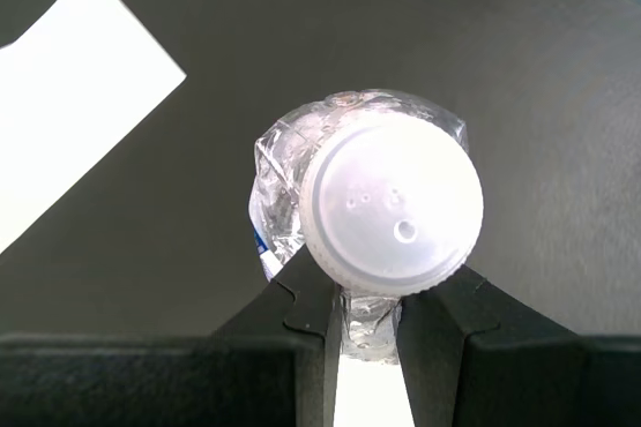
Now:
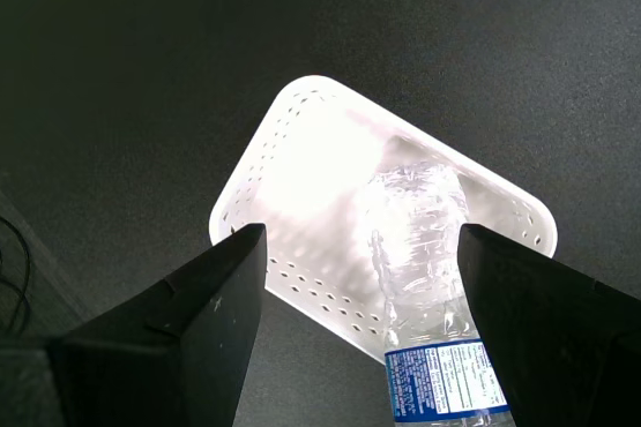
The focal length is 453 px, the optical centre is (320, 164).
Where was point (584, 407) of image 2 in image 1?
on the gripper
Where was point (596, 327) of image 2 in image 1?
on the gripper
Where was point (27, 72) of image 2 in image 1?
[68, 286]
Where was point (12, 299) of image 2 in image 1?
out of view
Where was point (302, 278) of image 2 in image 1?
out of view
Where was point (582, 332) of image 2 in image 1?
on the gripper
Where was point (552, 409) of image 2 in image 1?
on the gripper
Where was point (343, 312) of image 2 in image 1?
out of view
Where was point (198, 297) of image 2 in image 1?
on the gripper
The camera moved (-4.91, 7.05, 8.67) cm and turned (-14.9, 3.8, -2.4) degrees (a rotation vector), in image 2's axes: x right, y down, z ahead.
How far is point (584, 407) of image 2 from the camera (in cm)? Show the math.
Same point in image 1: it moves with the camera, so can't triangulate
Depth ≈ 6.3 cm
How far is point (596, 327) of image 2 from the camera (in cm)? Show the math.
Same point in image 1: it moves with the camera, so can't triangulate
Depth ≈ 6.0 cm
